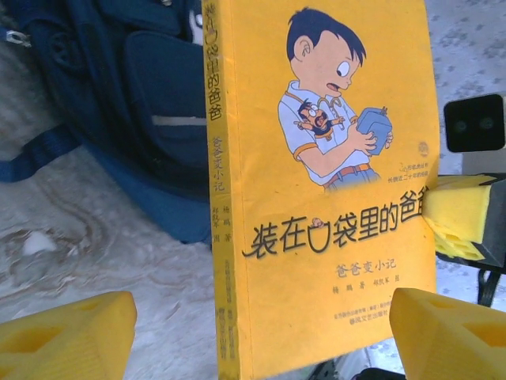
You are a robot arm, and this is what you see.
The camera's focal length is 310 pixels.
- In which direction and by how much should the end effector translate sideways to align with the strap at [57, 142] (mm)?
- Left: 174 mm.
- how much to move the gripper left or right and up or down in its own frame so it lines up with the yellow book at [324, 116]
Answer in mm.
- Right: 31 mm, up: 38 mm.
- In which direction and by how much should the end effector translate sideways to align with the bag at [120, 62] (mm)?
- Left: 134 mm.
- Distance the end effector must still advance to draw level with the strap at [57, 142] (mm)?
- 184 mm.
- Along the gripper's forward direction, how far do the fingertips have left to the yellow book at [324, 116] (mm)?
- 87 mm.
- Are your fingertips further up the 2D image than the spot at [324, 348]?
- Yes.
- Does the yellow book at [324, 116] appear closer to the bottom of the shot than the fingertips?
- No.
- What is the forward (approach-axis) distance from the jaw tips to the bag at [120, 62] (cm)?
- 24.6 cm.
